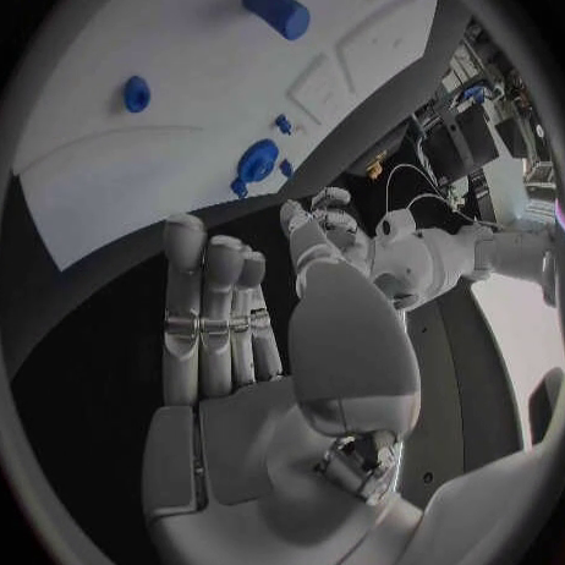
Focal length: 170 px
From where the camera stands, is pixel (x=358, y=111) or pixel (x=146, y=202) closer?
pixel (x=146, y=202)
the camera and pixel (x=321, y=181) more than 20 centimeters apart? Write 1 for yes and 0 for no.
1
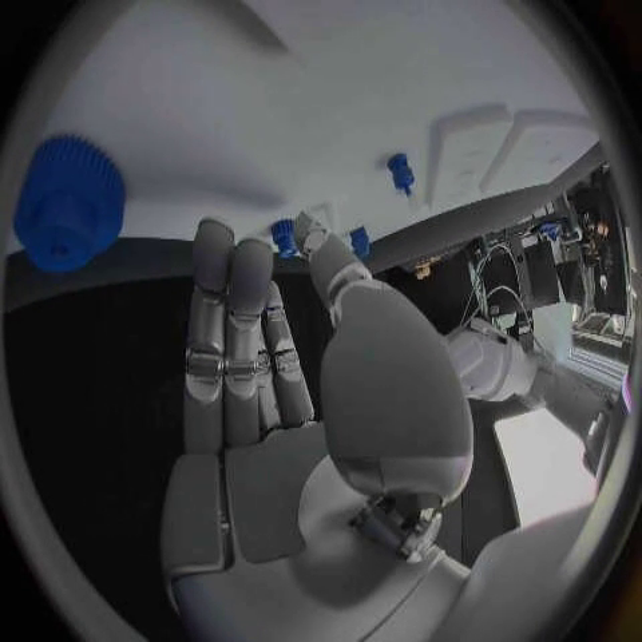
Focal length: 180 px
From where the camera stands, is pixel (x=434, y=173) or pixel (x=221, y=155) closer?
pixel (x=221, y=155)
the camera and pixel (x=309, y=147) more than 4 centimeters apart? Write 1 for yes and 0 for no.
1
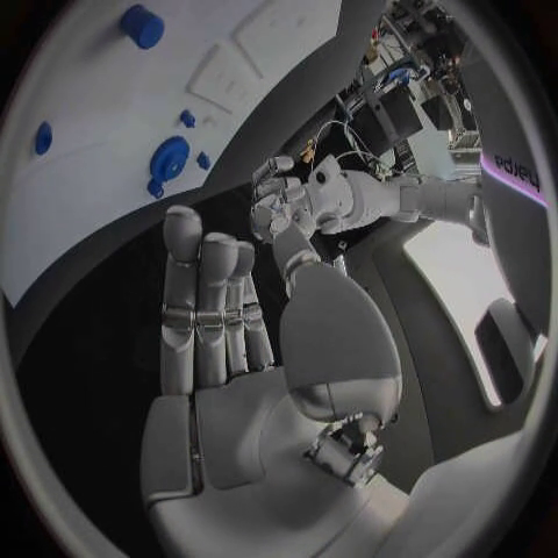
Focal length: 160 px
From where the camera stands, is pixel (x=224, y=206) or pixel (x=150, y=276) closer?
pixel (x=150, y=276)
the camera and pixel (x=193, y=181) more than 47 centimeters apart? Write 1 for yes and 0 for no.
0
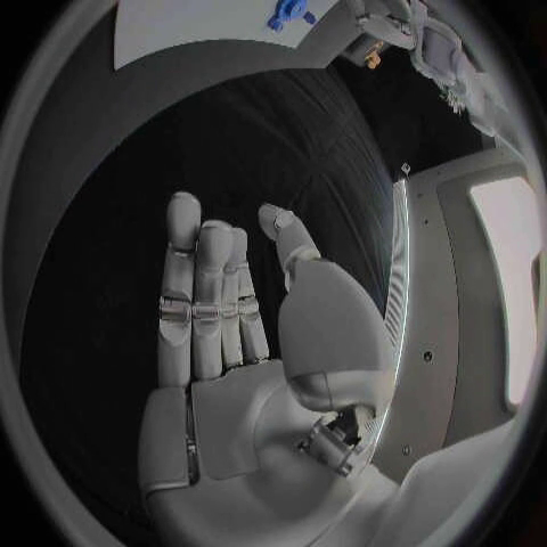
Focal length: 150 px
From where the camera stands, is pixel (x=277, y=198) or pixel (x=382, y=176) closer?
pixel (x=277, y=198)
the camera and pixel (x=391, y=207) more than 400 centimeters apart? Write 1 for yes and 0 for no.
0
